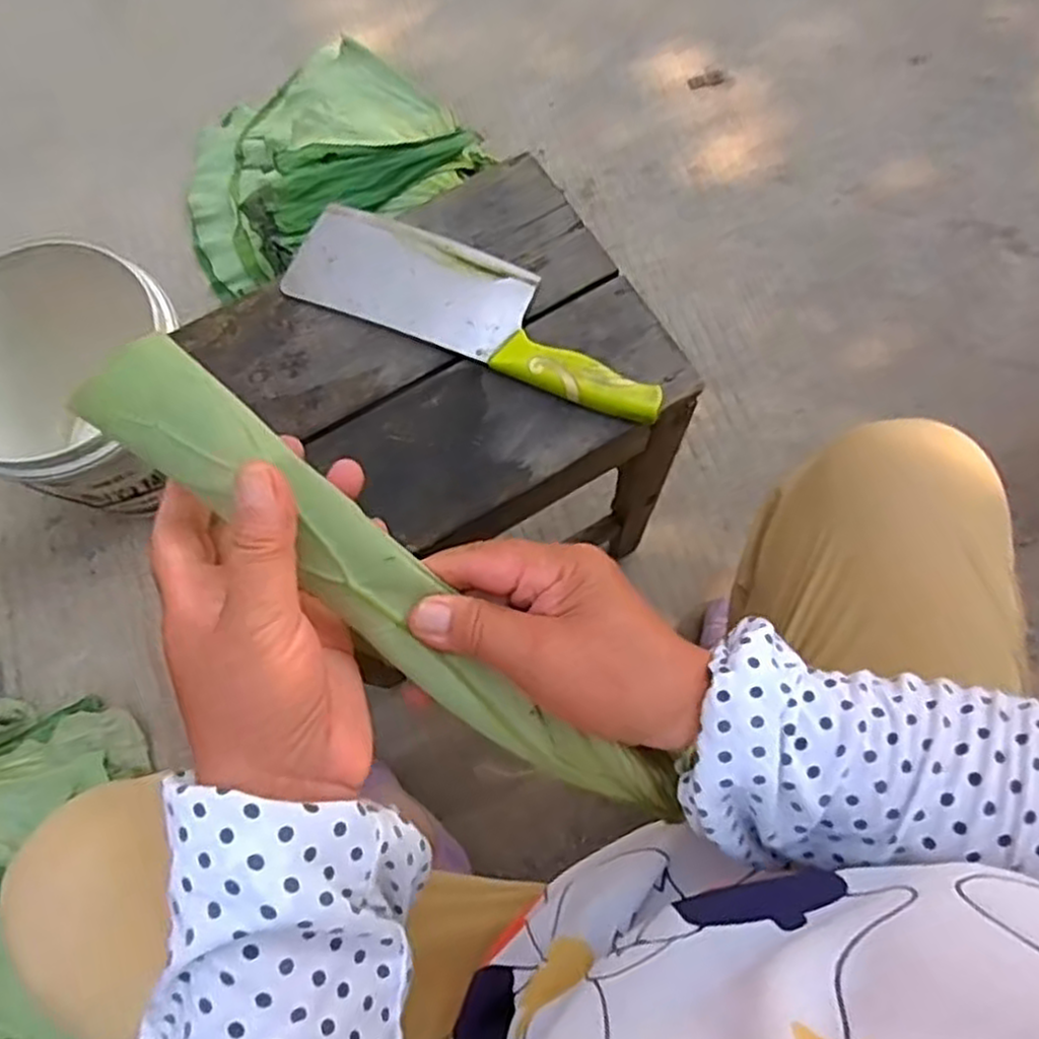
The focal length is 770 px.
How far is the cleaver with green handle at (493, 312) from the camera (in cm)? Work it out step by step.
Endpoints: (294, 254), (663, 393)
Real span: about 28.3 cm
Span in pixels = sqrt((663 - 294)^2 + (393 - 254)^2) = 394 px
Distance = focal length * real span / span in pixels = 770 * 28.3 / 394 = 55.3 cm
